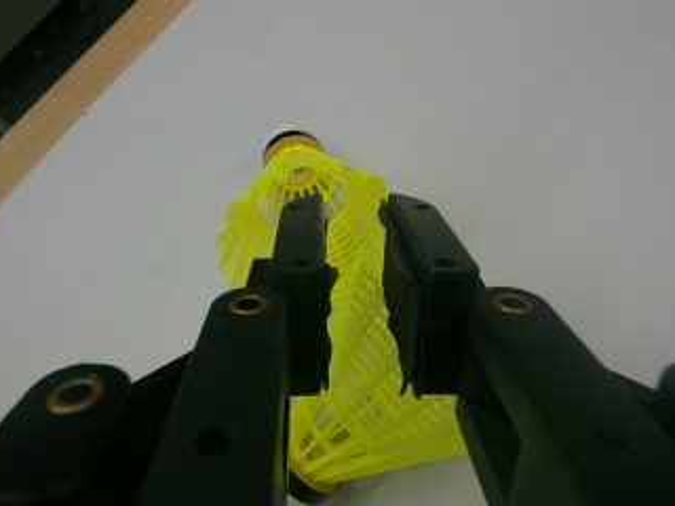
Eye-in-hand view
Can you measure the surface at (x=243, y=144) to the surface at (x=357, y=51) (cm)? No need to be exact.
Around 8 cm.

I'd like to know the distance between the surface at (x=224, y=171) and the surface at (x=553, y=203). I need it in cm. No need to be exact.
Around 15 cm.

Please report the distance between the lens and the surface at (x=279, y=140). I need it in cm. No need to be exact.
Around 19 cm.

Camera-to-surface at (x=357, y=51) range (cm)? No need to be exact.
Around 24 cm.

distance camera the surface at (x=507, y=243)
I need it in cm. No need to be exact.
Around 17 cm.

